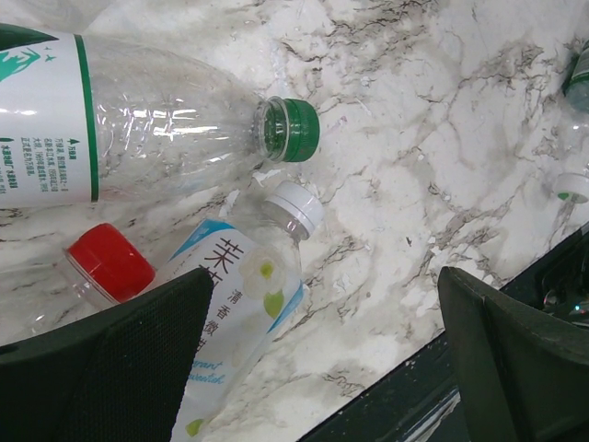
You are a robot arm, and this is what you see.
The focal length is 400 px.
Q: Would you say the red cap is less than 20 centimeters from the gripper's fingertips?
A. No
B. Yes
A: B. Yes
